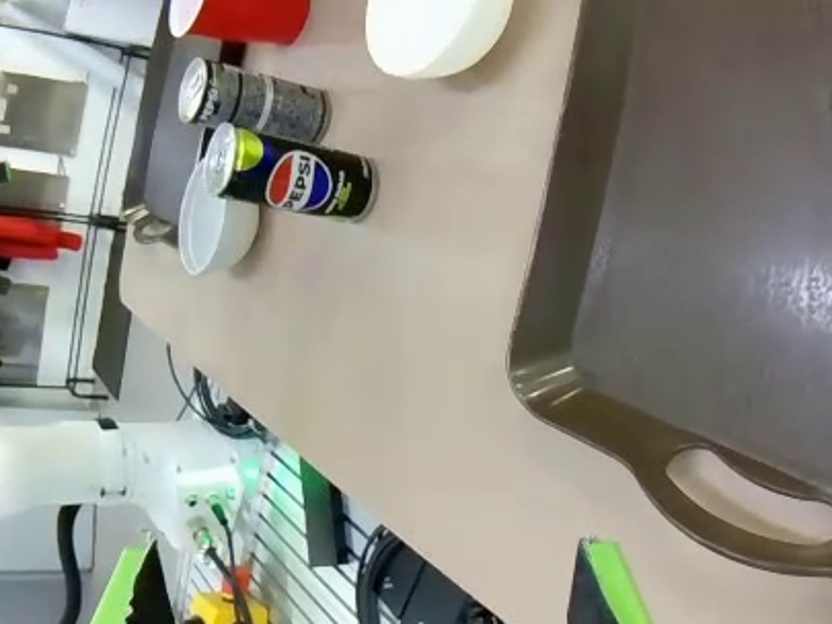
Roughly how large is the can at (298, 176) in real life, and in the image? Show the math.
True size ≈ 12.4 cm
Opposite edges: (207, 155), (375, 195)
Size in the image = sqrt((375 - 207)^2 + (195 - 155)^2) = 173 px
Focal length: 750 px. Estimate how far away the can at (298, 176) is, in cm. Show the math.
Distance from the camera = focal length * true size / size in the image = 750 * 12.4 / 173 = 53.8 cm
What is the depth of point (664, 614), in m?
0.309
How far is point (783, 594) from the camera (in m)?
0.261
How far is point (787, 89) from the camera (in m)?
0.267
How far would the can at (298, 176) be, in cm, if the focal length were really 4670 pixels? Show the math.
Distance from the camera = focal length * true size / size in the image = 4670 * 12.4 / 173 = 334.7 cm
